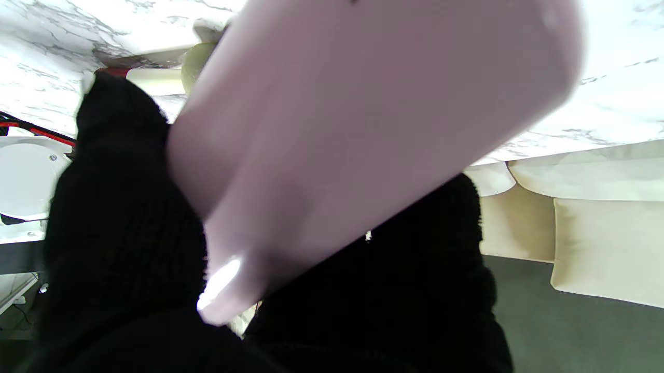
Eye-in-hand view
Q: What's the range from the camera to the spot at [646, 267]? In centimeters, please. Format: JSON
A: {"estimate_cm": 37.4}
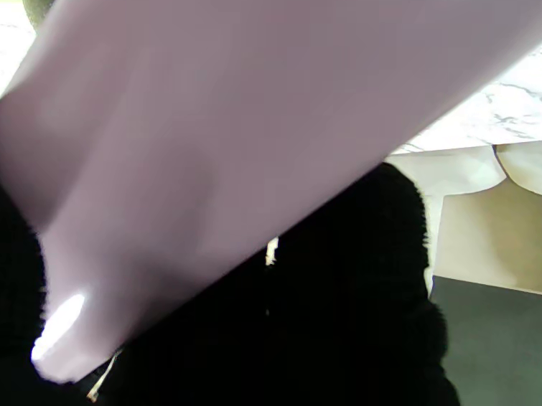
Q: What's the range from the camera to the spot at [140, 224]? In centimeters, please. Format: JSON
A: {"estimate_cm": 7.9}
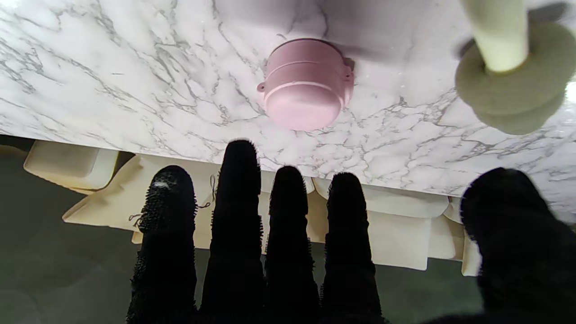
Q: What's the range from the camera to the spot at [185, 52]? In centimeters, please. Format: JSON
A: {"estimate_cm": 20.4}
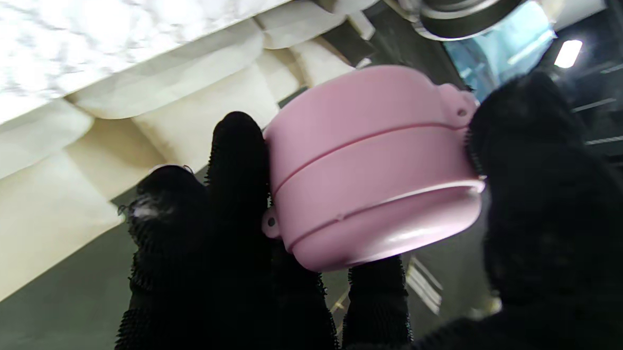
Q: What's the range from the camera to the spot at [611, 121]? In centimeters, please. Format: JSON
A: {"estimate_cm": 292.3}
